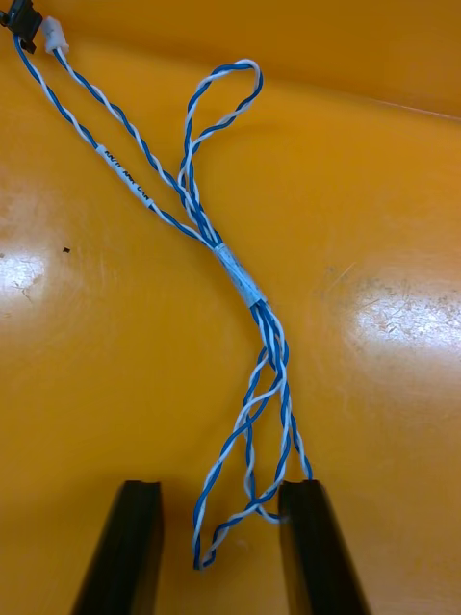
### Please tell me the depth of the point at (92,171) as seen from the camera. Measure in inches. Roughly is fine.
about 5 inches

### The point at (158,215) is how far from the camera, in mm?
about 115 millimetres

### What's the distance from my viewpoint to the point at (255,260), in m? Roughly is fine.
about 0.12 metres

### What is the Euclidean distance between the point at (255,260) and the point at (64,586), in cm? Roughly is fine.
about 11 centimetres

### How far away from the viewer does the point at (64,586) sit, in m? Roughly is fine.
about 0.10 metres

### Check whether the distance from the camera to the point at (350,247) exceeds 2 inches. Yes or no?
yes

